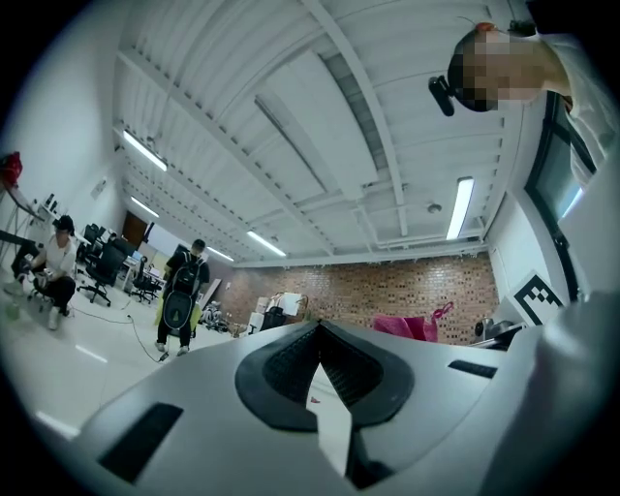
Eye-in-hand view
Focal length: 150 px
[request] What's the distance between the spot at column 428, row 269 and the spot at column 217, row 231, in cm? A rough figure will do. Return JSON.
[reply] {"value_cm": 602}
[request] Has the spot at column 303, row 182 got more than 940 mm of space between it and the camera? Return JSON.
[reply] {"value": true}
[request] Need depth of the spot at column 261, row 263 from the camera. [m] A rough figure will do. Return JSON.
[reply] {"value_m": 5.46}
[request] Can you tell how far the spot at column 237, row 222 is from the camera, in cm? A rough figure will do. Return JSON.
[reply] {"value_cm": 349}
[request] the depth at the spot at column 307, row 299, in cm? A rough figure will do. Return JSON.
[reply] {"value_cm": 322}
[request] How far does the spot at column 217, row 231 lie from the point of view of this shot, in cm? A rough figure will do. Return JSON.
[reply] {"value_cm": 447}
